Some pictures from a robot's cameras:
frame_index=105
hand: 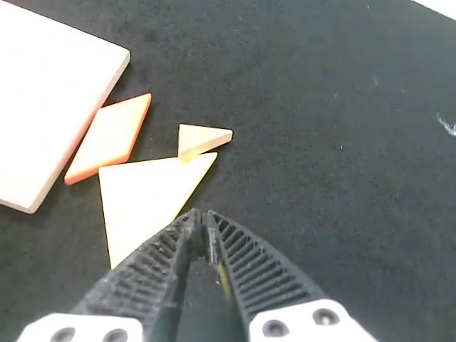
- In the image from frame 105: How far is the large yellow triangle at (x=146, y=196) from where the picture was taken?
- Approximately 0.178 m.
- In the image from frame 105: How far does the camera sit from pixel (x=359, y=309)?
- Approximately 0.186 m.
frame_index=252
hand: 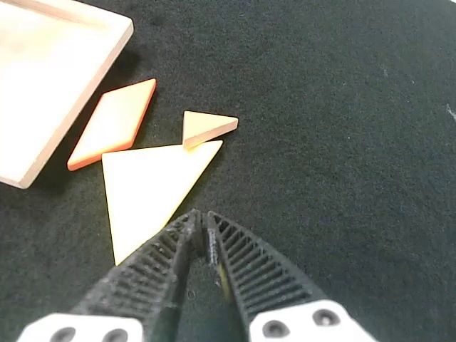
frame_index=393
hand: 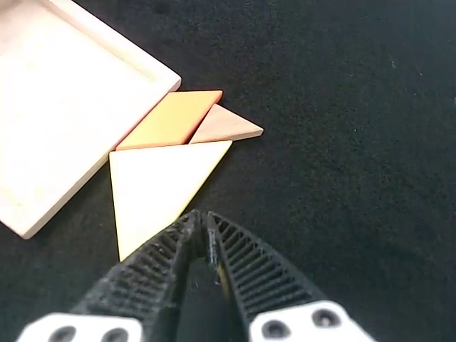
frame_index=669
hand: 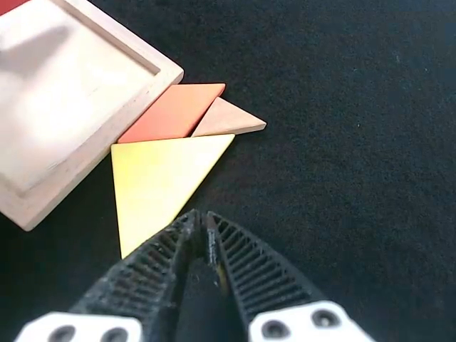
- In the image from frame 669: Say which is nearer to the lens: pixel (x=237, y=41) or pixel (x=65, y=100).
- Pixel (x=65, y=100).
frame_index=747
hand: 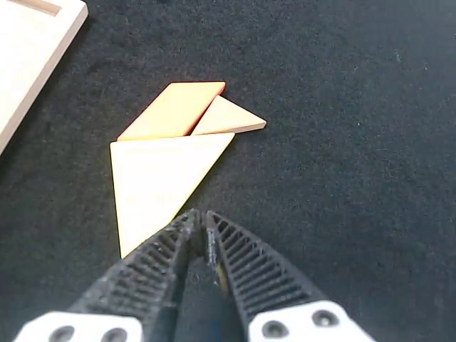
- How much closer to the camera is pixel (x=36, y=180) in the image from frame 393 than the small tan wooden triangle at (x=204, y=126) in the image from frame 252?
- 0.035 m.
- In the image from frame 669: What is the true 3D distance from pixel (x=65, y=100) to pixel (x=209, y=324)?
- Approximately 0.137 m.
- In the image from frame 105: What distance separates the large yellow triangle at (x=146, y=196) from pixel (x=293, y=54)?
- Approximately 0.167 m.
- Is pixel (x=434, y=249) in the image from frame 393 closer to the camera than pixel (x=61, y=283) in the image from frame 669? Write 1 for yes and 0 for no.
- 0
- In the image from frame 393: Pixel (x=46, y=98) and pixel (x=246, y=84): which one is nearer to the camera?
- Pixel (x=46, y=98).
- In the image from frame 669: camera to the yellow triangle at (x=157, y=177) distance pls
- Approximately 0.170 m.
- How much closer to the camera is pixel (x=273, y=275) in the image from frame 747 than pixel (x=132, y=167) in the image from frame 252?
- 0.083 m.
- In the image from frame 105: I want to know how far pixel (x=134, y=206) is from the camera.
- Approximately 0.174 m.
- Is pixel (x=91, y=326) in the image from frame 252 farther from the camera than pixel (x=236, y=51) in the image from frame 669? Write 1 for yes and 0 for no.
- 0
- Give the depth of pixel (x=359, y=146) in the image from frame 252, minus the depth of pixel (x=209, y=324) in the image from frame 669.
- 0.072 m.
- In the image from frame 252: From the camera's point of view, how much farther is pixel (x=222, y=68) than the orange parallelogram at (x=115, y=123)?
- Approximately 0.037 m.
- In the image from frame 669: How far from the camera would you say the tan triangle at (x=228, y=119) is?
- Approximately 0.194 m.
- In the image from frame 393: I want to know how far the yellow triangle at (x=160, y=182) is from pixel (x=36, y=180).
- Approximately 0.059 m.
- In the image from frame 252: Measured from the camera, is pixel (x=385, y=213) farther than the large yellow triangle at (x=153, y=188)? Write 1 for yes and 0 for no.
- 1
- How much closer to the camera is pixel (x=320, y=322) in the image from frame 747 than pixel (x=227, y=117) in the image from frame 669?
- 0.118 m.
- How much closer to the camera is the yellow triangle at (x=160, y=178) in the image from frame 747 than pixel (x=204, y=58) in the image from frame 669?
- 0.039 m.
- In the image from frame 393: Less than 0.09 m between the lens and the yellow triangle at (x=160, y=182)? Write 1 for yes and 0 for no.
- 0
